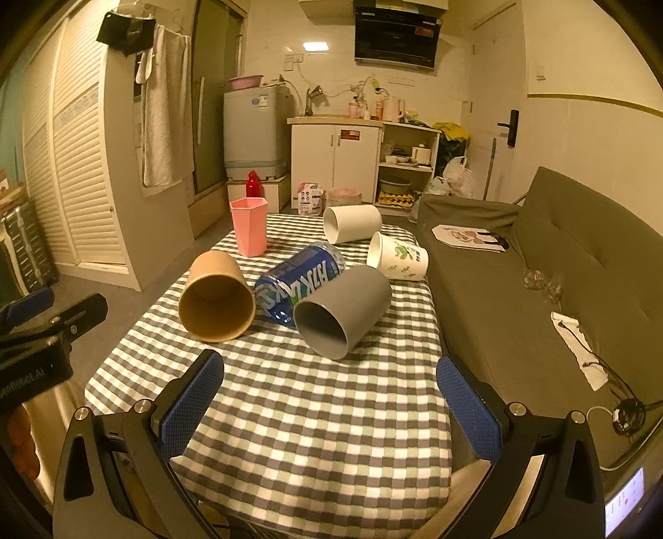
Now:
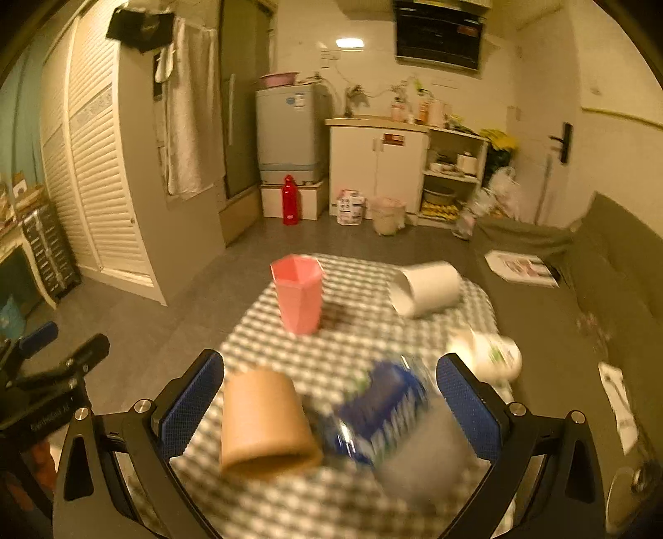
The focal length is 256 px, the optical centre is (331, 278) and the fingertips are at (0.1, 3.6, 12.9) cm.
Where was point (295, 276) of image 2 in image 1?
[245, 205]
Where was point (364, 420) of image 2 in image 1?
[284, 271]
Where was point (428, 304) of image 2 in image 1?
[352, 233]
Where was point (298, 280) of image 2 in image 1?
[247, 207]
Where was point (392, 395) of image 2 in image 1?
[309, 262]
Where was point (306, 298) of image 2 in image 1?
[254, 221]
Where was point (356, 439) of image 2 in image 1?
[278, 285]
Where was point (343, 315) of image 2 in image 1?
[285, 244]
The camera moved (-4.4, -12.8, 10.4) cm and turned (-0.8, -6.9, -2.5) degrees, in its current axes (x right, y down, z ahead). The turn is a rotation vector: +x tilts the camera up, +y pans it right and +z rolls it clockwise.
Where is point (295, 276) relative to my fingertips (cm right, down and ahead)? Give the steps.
Same point in image 1: (245, 205)
Lens distortion: too large to triangulate
Depth ≈ 33.9 cm
Right of the camera = (x − centre x) × depth ÷ focal length = (295 − 331) × 33.9 ÷ 256 = -4.8 cm
Down from the camera = (y − centre y) × depth ÷ focal length = (276 − 278) × 33.9 ÷ 256 = -0.3 cm
Offset = (right, down, depth) − fingertips = (-4.8, -0.3, 33.9) − (0.1, 3.6, 12.9) = (-4.9, -3.9, 21.0) cm
Is that point where the fingertips would close? no
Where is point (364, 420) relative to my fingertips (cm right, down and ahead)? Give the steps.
Same point in image 1: (284, 271)
Lens distortion: too large to triangulate
Depth ≈ 18.4 cm
Right of the camera ≈ 2.6 cm
Down from the camera ≈ 11.6 cm
Offset = (right, down, depth) − fingertips = (2.6, 11.6, 18.4) − (0.1, 3.6, 12.9) = (2.5, 8.0, 5.5) cm
Is that point where the fingertips would close? no
